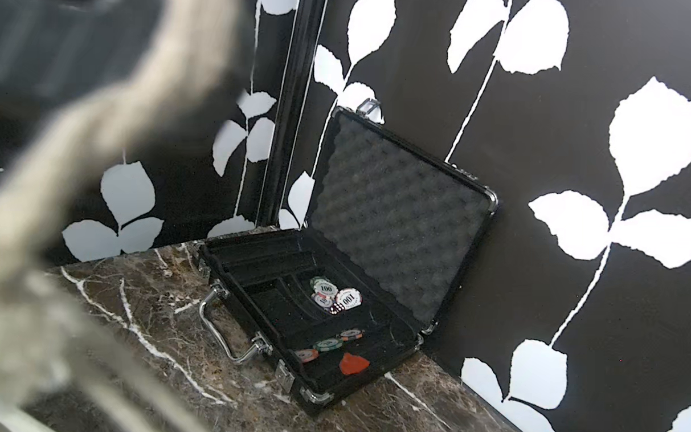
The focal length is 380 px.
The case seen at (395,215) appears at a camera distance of 57.8 centimetres.
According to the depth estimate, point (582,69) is 44.4 centimetres from the camera.
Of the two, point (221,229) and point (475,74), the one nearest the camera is point (475,74).
